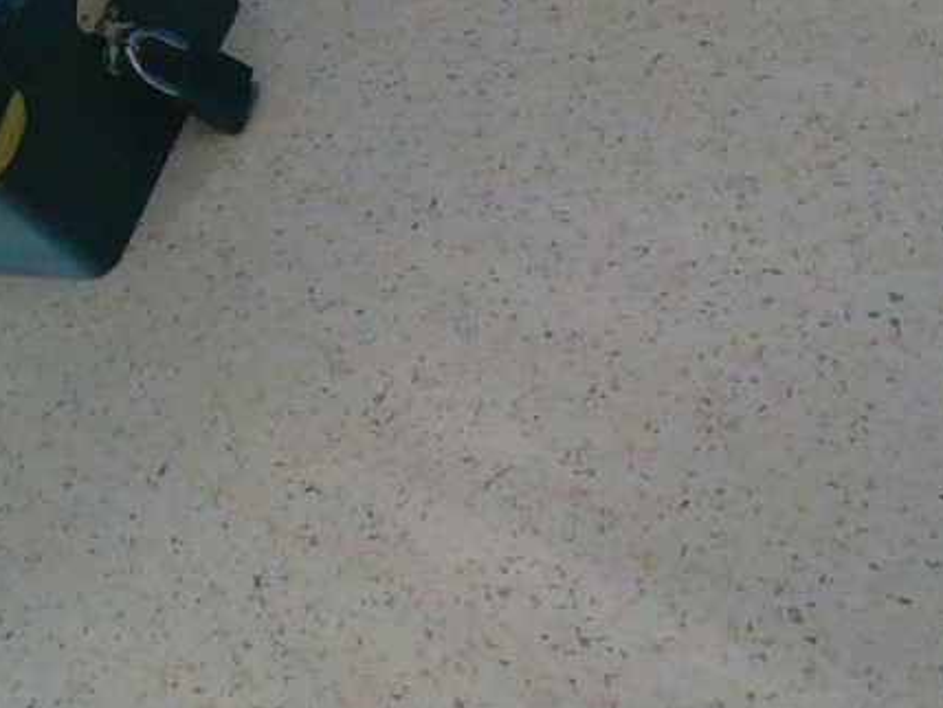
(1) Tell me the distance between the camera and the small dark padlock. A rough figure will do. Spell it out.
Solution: thirty-six centimetres
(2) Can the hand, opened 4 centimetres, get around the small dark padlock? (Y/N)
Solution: Y
